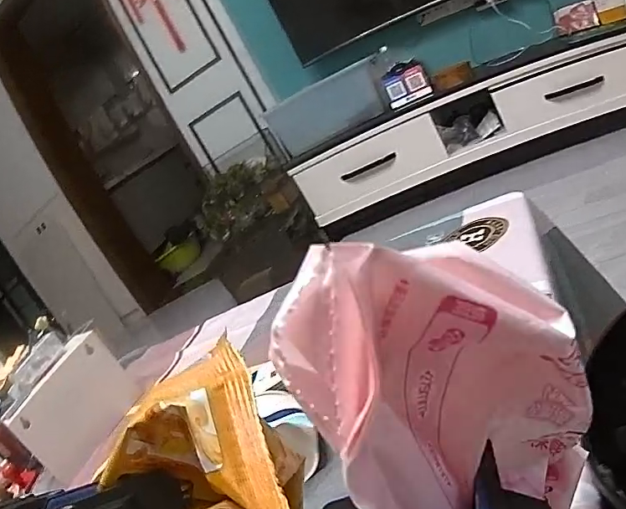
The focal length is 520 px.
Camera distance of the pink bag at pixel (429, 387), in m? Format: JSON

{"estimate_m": 0.09}

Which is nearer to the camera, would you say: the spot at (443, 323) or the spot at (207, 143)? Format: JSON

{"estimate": "spot at (443, 323)"}

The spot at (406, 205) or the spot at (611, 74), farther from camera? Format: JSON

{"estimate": "spot at (406, 205)"}

